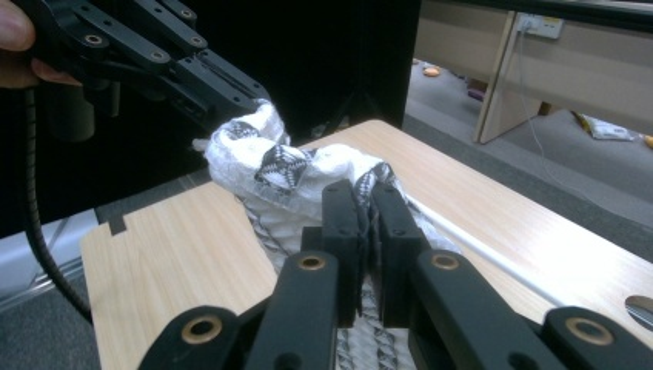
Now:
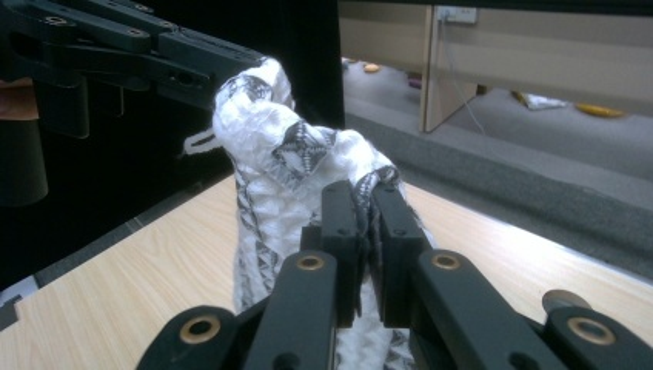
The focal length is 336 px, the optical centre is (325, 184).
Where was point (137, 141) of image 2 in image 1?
hidden
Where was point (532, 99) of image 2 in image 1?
[597, 128]
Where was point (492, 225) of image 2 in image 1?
[572, 227]
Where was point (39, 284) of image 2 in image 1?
[98, 219]
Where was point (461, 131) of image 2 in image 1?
[516, 148]
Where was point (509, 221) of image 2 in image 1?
hidden
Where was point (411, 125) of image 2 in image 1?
[466, 134]
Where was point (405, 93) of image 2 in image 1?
[463, 101]
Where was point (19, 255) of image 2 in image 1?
[93, 187]
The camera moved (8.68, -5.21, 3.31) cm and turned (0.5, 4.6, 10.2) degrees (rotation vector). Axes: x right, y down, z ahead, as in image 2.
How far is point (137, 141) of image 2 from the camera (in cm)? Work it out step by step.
Same point in image 1: hidden, so can't triangulate
Depth ≈ 108.4 cm
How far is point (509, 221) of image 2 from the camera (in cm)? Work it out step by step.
Same point in image 1: hidden, so can't triangulate
Depth ≈ 127.8 cm
